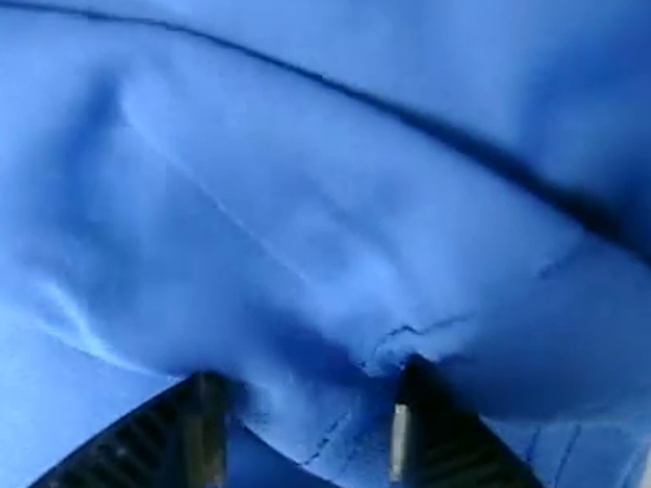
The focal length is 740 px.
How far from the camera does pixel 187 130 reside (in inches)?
4.32

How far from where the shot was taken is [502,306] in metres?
0.118

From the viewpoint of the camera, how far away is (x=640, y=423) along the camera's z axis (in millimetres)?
128

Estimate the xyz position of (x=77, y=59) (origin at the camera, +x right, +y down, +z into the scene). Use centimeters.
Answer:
(-3.6, -2.7, 10.5)

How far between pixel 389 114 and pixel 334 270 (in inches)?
1.04

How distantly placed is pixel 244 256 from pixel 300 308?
13 millimetres

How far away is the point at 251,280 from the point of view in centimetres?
12.3

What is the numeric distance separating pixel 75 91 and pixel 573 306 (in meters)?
0.082

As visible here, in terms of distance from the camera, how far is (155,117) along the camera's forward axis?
109mm

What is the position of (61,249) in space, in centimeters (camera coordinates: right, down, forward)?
(-4.4, 0.1, 12.0)

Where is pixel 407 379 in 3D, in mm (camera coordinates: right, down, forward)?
(13, 22, 123)

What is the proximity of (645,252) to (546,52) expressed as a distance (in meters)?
0.037

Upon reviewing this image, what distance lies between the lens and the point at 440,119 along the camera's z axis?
0.109 meters

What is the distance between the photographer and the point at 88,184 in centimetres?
11.6

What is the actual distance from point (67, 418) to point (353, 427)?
2.17 inches

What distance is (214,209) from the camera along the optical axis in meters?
0.117

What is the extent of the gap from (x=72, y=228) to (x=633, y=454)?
4.09 inches

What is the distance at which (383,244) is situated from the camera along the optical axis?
115 millimetres
